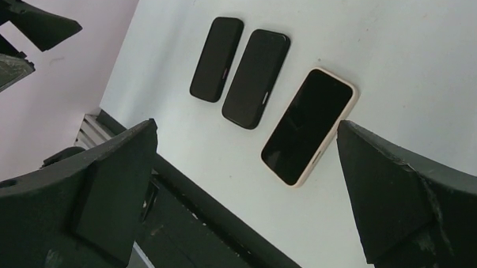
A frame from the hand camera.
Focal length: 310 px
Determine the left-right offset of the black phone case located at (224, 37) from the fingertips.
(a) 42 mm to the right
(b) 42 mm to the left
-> (b)
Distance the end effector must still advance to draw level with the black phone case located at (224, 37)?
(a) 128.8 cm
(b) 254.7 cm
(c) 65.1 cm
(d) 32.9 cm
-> (d)
